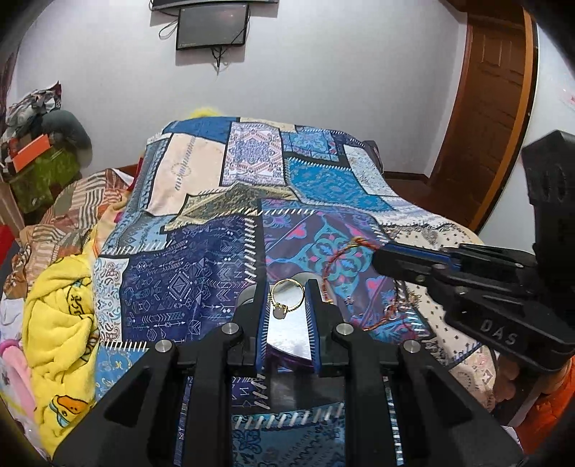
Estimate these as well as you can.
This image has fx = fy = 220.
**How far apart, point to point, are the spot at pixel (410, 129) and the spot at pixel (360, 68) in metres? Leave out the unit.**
0.758

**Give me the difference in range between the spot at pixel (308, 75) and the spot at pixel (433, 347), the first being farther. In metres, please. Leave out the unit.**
0.958

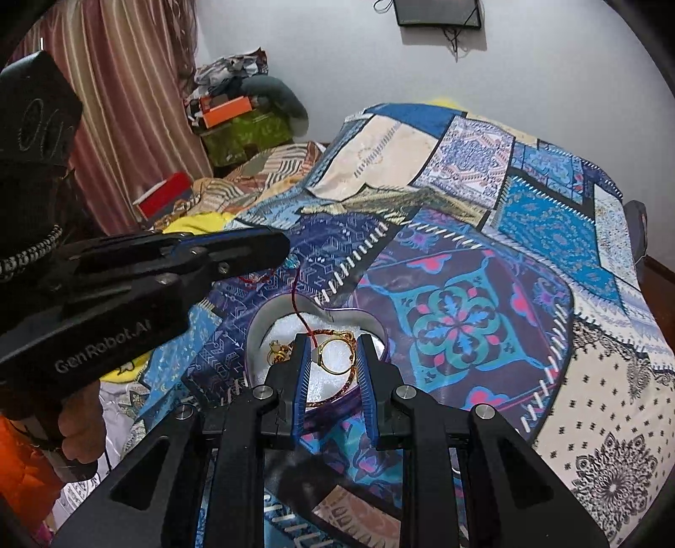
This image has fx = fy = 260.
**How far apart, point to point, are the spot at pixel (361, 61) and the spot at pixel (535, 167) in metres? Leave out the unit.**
1.144

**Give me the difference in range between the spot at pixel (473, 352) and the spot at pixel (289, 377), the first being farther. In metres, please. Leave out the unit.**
0.075

